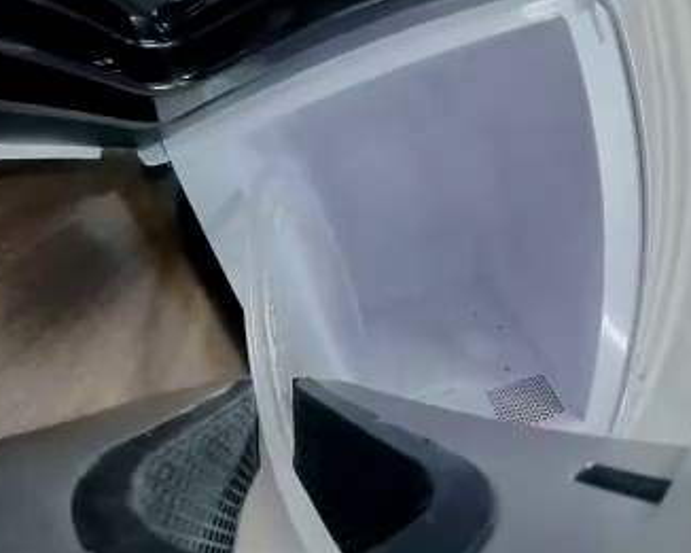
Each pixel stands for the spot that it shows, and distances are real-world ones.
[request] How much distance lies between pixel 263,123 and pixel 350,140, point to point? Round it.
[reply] 27cm
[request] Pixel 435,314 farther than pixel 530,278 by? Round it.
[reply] 8cm
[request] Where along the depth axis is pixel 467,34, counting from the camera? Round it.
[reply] 12cm
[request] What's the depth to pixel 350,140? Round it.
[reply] 38cm
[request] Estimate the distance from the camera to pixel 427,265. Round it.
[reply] 46cm
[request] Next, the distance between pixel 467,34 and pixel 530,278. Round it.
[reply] 28cm
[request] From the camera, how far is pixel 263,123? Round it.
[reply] 13cm
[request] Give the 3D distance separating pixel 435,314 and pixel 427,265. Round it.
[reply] 7cm
